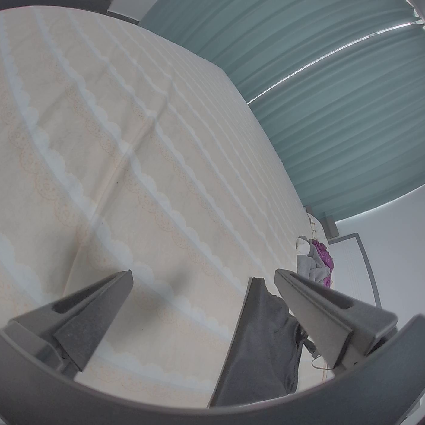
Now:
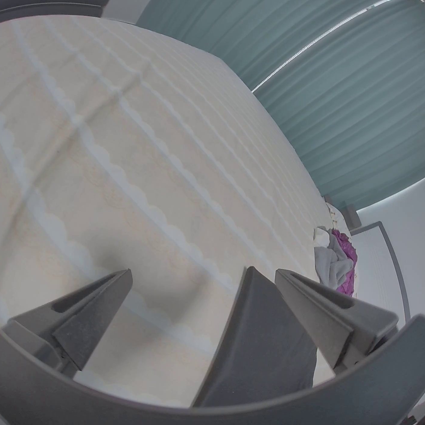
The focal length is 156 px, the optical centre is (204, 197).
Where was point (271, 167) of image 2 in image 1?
[265, 184]
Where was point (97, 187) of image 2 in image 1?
[151, 213]
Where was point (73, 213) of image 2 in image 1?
[137, 237]
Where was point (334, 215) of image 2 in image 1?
[314, 225]
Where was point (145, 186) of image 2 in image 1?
[183, 211]
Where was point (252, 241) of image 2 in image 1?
[252, 251]
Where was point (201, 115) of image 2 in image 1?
[214, 139]
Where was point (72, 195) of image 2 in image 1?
[133, 222]
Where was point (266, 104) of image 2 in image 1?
[259, 116]
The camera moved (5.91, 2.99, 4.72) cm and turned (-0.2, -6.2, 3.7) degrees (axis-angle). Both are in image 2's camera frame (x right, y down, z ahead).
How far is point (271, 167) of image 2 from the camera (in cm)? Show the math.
In image 1: (265, 184)
Lens distortion: too large to triangulate
Depth ≈ 45.7 cm
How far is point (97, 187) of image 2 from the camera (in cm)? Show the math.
In image 1: (151, 213)
Lens distortion: too large to triangulate
Depth ≈ 12.7 cm
